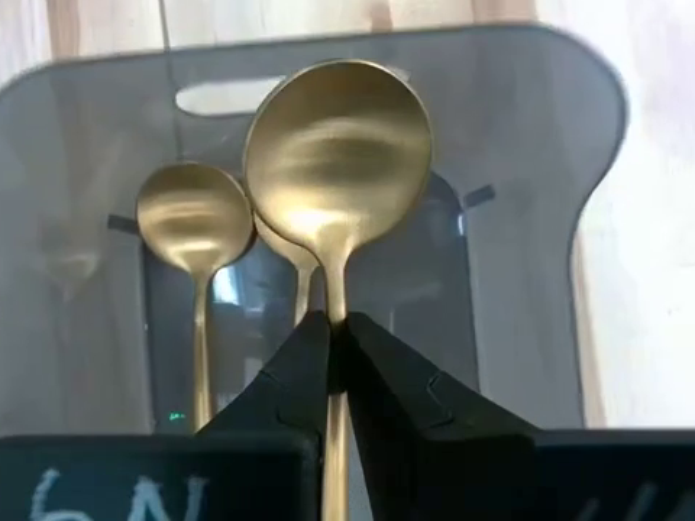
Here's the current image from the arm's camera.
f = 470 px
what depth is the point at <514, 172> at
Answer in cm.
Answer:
around 18.5 centimetres
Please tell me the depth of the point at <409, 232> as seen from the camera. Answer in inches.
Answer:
around 7.1 inches
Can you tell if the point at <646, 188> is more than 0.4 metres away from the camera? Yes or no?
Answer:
no
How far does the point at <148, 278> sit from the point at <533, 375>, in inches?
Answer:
around 5.8 inches
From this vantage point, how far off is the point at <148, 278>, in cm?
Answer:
around 17.1 centimetres
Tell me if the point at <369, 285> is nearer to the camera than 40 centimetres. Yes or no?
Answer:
yes
